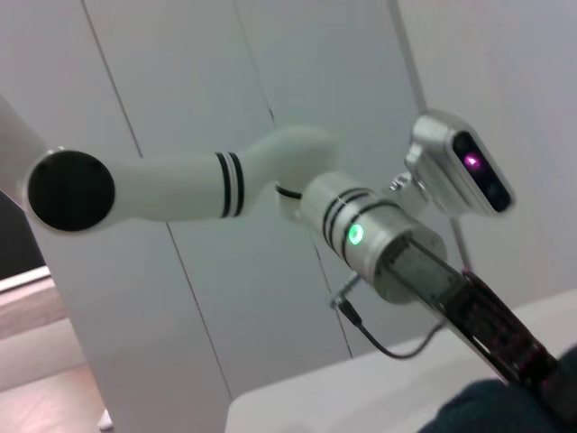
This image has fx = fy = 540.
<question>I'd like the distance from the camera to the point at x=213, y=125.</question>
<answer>1301 mm</answer>
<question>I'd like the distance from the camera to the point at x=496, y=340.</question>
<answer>255 mm</answer>
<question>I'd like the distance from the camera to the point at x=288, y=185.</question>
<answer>447 mm</answer>
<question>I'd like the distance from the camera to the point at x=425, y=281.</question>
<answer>297 mm</answer>
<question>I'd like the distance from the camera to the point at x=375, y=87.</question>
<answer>1267 mm</answer>
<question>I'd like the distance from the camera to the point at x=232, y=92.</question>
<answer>1282 mm</answer>
